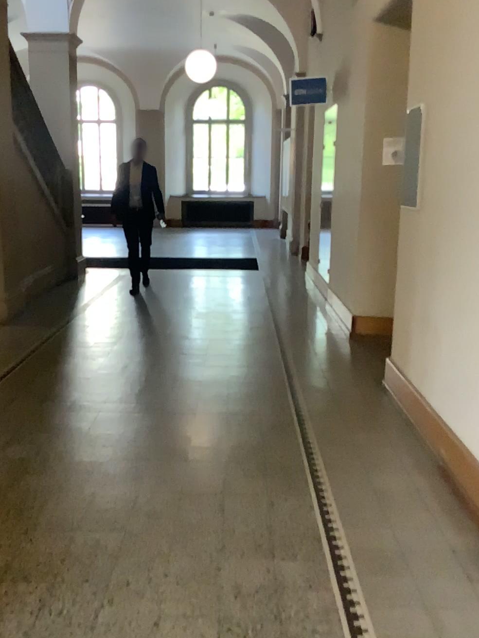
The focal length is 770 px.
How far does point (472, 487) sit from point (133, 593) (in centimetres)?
154

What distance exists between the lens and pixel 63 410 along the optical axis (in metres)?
4.75

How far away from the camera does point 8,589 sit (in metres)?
2.69

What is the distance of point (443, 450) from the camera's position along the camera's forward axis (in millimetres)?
3894

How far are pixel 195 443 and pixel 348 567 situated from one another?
1.51 meters

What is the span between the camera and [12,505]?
339 centimetres

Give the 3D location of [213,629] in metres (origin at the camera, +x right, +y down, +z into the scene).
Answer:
(-0.08, 1.01, 2.50)

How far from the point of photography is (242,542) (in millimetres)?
3107

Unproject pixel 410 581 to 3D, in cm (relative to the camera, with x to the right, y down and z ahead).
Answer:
(62, 96, 284)

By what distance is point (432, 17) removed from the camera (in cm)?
445

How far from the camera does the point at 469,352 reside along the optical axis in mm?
3596

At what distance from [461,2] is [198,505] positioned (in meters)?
2.70

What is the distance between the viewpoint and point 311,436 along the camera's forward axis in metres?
4.43

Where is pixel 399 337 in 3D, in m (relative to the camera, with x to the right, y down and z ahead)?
(1.02, 0.12, 5.01)

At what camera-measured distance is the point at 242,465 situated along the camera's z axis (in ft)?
13.0
